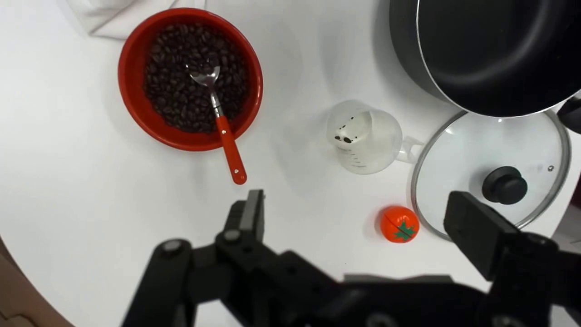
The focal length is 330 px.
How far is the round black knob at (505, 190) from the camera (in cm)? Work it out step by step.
Physical span ~ 5.6 cm
Endpoints: (492, 171), (514, 203)
Apparent span = sqrt((514 - 492)**2 + (203 - 171)**2) = 39 px
Depth = focal length * physical span / apparent span = 330 * 5.6 / 39 = 47.4 cm
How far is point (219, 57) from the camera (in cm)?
41.3
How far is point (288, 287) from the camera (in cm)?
8.5
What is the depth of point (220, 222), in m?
0.528
